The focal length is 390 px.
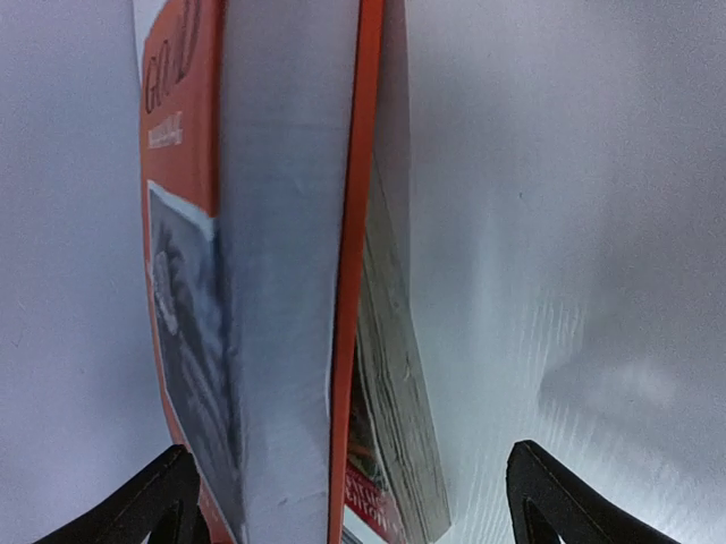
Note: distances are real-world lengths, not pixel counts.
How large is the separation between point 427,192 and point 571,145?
47mm

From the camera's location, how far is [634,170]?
0.066 meters

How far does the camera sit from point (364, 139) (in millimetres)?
102

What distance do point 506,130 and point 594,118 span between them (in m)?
0.023

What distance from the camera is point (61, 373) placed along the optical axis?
0.379m

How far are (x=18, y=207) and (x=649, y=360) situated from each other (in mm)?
508

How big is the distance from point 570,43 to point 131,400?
56.6 cm

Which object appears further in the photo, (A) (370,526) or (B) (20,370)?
(B) (20,370)

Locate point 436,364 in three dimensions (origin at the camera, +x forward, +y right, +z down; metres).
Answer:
(0.136, 0.029, 0.033)

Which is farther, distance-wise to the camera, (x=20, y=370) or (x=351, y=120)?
(x=20, y=370)

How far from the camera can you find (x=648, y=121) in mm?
60

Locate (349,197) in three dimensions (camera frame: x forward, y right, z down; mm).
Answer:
(104, -1, -20)

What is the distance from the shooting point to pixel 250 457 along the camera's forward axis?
105 millimetres

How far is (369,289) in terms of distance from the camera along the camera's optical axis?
0.129 metres

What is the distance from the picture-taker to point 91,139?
13.84 inches

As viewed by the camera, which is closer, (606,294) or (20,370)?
(606,294)

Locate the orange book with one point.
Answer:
(278, 283)

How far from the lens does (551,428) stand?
10.3cm
